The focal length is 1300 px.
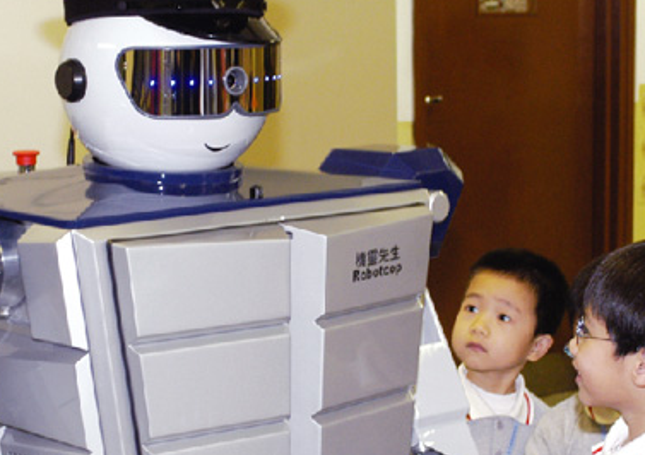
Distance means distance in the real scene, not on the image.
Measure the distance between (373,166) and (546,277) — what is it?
0.47 m

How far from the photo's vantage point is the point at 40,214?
1.40m

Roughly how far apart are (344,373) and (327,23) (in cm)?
224

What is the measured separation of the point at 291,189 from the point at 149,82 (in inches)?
8.6

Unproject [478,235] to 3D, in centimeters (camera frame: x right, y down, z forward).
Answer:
(54, 3, 451)

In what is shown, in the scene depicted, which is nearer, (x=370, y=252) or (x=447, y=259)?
(x=370, y=252)

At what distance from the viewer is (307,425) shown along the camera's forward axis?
1501 millimetres

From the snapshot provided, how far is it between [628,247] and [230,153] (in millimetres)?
509

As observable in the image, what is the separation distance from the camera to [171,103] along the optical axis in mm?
1531

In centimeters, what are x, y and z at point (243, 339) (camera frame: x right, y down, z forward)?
(-9, 12, 142)

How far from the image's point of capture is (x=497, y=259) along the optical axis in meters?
2.16

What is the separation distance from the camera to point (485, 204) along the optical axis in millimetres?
4524

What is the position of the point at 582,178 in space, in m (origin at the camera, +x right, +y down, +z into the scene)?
(0.96, -0.18, 4.85)

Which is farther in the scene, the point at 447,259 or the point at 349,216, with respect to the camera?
the point at 447,259

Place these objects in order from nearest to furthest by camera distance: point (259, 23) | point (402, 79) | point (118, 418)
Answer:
point (118, 418)
point (259, 23)
point (402, 79)

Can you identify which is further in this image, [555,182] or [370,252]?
[555,182]

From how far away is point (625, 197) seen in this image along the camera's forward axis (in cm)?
481

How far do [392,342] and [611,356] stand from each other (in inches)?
10.3

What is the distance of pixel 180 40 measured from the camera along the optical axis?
4.99 feet

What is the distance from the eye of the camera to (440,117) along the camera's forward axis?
4.32 metres

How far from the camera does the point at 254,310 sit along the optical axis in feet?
4.67

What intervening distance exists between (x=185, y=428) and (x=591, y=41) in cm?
370

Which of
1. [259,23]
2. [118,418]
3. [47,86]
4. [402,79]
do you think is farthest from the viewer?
[402,79]
